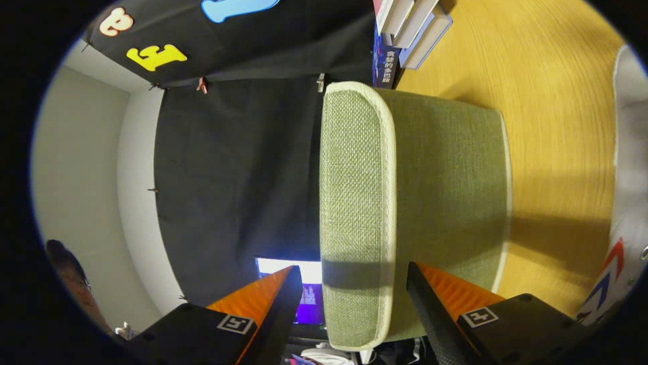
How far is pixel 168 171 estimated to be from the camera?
3.928 feet

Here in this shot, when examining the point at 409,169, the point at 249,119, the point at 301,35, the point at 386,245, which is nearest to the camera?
the point at 386,245

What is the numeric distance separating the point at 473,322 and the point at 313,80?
1.223 metres

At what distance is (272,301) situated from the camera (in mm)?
99

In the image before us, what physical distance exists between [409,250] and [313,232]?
0.959 meters

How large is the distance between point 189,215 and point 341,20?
141.8 cm

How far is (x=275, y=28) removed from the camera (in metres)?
0.726

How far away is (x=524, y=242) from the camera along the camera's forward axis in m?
0.138

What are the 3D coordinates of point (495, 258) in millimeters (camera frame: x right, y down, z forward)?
(178, 96, 169)

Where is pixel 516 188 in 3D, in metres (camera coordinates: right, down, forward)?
(0.189, 0.008, 0.158)

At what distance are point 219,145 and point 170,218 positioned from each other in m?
0.660

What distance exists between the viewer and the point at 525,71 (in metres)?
0.114

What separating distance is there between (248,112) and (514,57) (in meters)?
1.214

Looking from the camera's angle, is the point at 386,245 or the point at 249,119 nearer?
the point at 386,245

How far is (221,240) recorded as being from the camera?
3.748ft

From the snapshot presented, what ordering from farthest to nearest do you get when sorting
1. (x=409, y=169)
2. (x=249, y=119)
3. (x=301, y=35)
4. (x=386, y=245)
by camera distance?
(x=249, y=119) → (x=301, y=35) → (x=409, y=169) → (x=386, y=245)

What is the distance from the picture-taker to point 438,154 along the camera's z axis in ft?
0.539

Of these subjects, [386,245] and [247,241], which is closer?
[386,245]

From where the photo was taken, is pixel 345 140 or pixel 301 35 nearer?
pixel 345 140

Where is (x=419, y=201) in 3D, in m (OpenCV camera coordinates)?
(0.075, 0.018, 0.163)

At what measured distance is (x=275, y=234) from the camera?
1113 mm

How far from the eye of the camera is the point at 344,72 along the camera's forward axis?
3.318 feet

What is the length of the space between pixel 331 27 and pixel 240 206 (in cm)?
109.4
